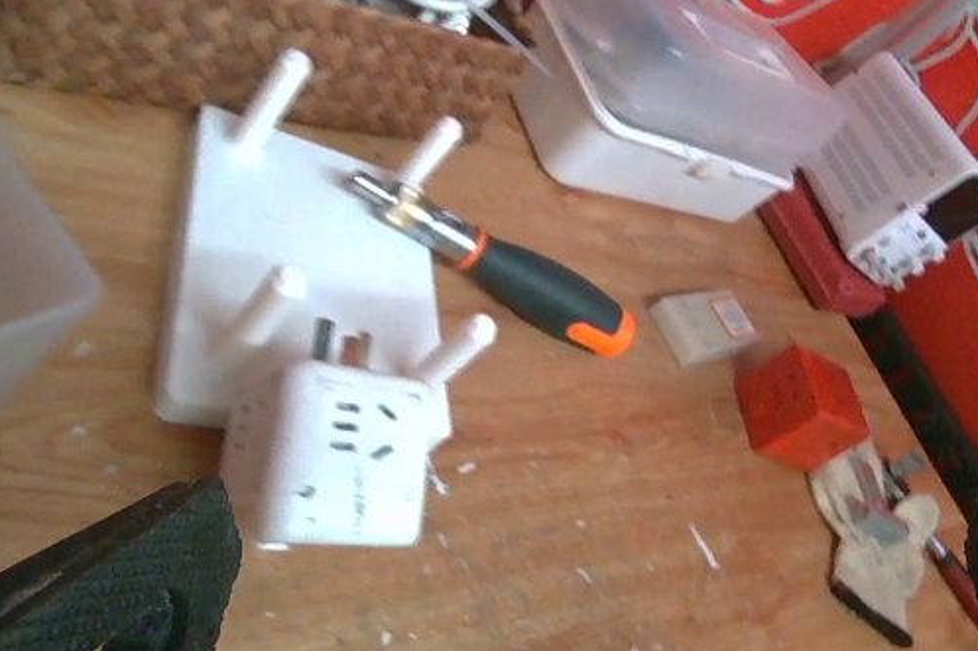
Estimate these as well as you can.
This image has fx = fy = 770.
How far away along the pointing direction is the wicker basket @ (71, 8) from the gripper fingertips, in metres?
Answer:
0.235 m
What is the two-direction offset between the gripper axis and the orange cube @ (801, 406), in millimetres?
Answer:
133 mm right, then 245 mm down
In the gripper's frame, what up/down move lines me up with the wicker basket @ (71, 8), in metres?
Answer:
0.026 m up
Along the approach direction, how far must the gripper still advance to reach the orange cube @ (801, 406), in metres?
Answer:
0.342 m
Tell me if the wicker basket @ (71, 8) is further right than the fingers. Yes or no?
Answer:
no
